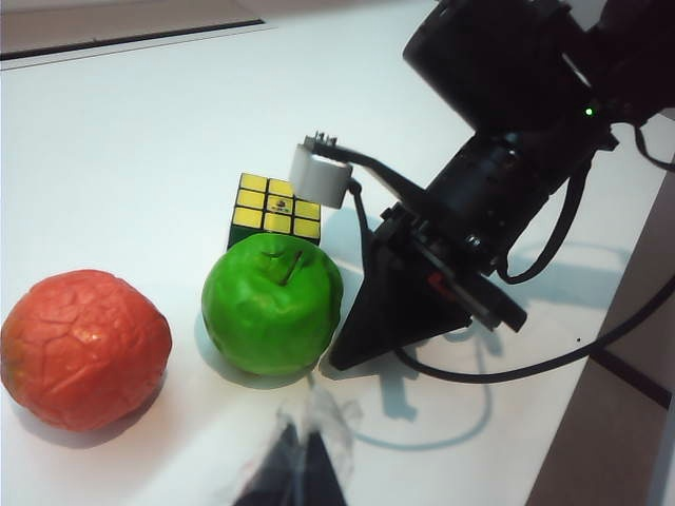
the depth at the spot at pixel (232, 464) in mm? -> 249
is the spot at pixel (54, 39) further away than 1000 millimetres from cam
(yes/no) -> no
Say which is more distant from the camera: the spot at pixel (402, 390) or the spot at pixel (160, 26). -> spot at pixel (160, 26)
In this picture, how far from the camera is the spot at pixel (62, 322) in mm? -> 206
Can you tell me which is farther away, the spot at pixel (469, 279) or the spot at pixel (460, 351)? -> spot at pixel (460, 351)
